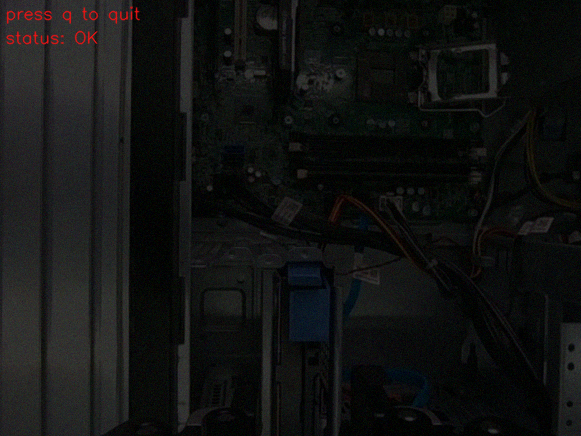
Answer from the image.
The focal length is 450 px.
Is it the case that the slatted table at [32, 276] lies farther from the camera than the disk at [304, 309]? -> Yes
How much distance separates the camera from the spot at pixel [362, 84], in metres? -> 0.368 m, roughly.
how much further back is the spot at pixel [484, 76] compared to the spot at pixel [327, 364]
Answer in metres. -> Depth difference is 0.134 m.
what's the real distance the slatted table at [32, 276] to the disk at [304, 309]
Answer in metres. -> 0.259 m or so.
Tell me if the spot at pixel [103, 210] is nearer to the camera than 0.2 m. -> No
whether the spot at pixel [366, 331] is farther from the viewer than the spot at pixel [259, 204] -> Yes
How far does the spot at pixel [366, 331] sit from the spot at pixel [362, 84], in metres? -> It comes to 0.209 m.
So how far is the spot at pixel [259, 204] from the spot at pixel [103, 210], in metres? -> It comes to 0.150 m.
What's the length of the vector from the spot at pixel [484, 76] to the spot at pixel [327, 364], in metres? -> That's roughly 0.272 m.
